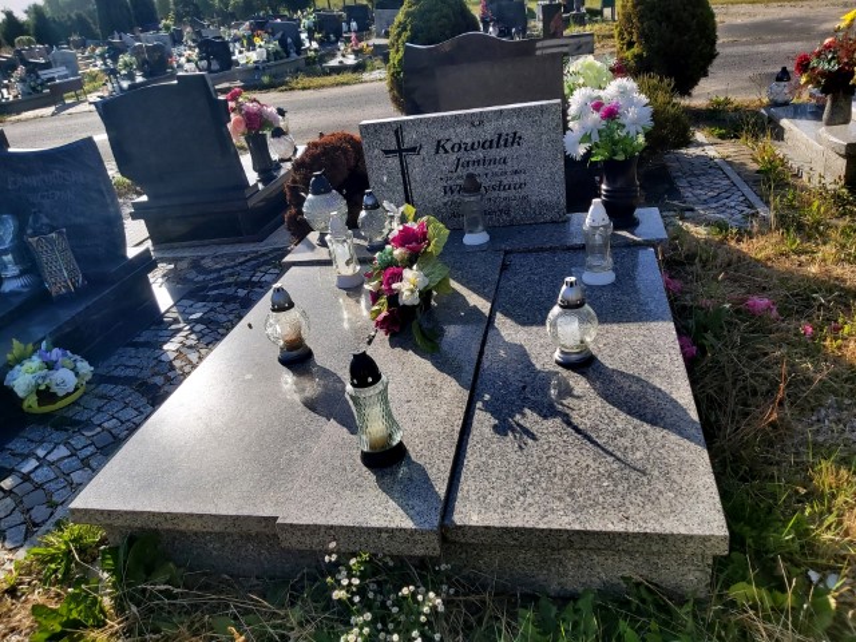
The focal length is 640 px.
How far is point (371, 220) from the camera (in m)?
2.780
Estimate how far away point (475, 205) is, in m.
2.683
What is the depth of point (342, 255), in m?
2.553
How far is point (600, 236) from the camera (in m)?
2.155
